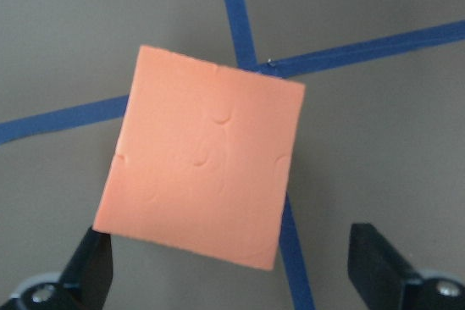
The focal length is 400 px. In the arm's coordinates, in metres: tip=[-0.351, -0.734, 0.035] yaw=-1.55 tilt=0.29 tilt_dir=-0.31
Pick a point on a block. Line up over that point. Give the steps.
Block: pixel (196, 182)
Going straight down, the gripper lands at: (229, 236)
Gap right in the picture ≈ -0.015 m
Gap up in the picture ≈ 0.022 m
Picture right, in the arm's axes = (cos(yaw), sin(yaw)) = (cos(-1.55), sin(-1.55)) = (0.021, -1.000)
Picture up, in the arm's axes = (-sin(yaw), cos(yaw)) = (1.000, 0.021)
Move = gap right · picture right + gap up · picture up = -0.015 · (0.021, -1.000) + 0.022 · (1.000, 0.021) = (0.022, 0.015) m
New position = tip + move = (-0.351, -0.734) + (0.022, 0.015) = (-0.329, -0.719) m
Length of the move = √(0.022² + 0.015²) = 0.027 m
Already lined up (within 0.02 m)? 0.027 ≥ 0.02, so no
